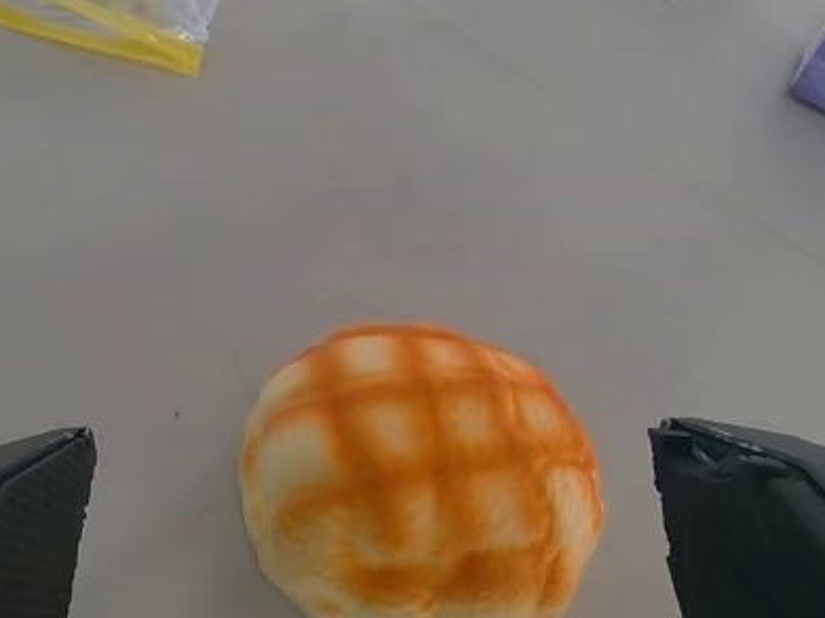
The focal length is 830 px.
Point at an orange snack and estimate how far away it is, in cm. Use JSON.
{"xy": [423, 492], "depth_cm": 17.1}
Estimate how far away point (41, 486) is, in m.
0.085
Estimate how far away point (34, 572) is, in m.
0.081
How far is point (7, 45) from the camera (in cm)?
31.6
